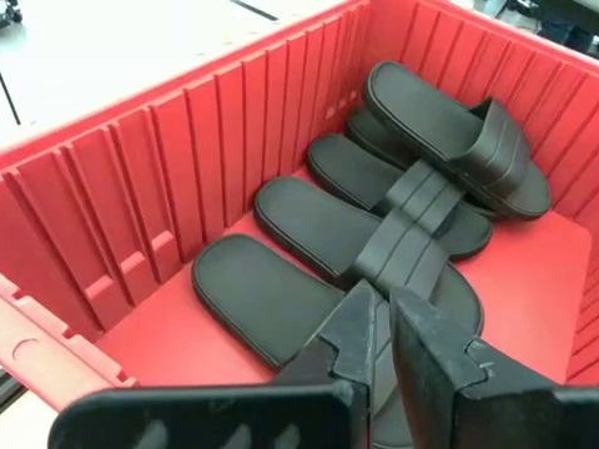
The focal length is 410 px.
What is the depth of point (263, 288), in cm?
38.5
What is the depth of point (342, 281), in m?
0.399
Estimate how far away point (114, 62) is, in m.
2.106
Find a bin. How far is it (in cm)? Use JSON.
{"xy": [85, 212], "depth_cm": 25.8}
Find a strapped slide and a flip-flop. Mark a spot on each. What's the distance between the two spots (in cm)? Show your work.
Strapped slide: at (471, 142), depth ≈ 47.4 cm
Flip-flop: at (271, 303), depth ≈ 37.6 cm
Difference across the image ≈ 27.5 cm
Depth difference = 47.4 − 37.6 = 9.8 cm
Straight-line distance = √(difference across the image² + depth difference²) = √(27.5² + 9.8²) = 29.2 cm
